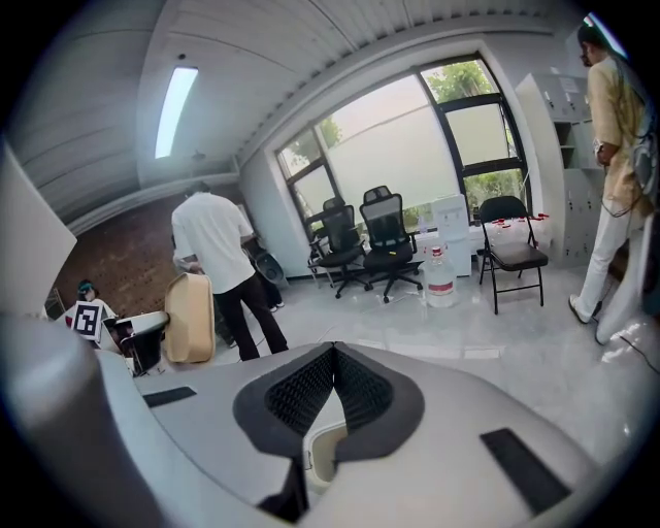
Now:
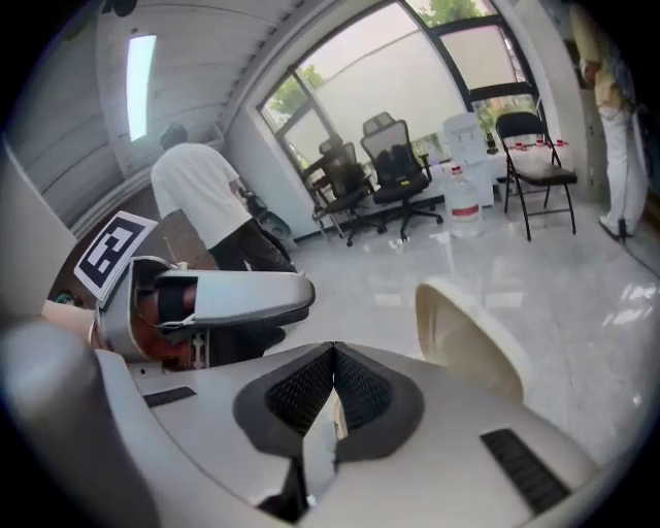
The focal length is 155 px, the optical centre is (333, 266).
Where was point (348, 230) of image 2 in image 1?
[338, 281]
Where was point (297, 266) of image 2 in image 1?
[287, 308]
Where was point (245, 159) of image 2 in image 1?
[256, 197]
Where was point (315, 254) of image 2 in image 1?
[305, 296]
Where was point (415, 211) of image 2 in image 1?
[399, 276]
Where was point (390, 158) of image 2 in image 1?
[383, 226]
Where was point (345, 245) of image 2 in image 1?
[334, 296]
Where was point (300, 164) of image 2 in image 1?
[304, 211]
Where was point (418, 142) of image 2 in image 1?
[411, 209]
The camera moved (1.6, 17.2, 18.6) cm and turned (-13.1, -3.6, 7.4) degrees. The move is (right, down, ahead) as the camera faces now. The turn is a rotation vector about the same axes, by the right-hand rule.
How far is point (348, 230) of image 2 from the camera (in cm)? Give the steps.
In image 1: (338, 281)
Lens distortion: small
With the camera's turn undone = (338, 281) rotated by (13.1, 3.6, -7.4) degrees = (347, 244)
Shift in y = 244 - 230 = 14 px
Pixels from centre = 244 - 266 = -22 px
Depth = (focal length * move down - pixels from centre * move ahead) / shift = (155 * 17.2 - (-22) * 18.6) / 14 = (2666 - (-409.2)) / 14 = 3075.2 / 14 = 219.7 cm
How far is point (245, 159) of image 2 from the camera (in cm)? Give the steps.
In image 1: (256, 197)
Lens distortion: too large to triangulate
Depth ~ 221.5 cm
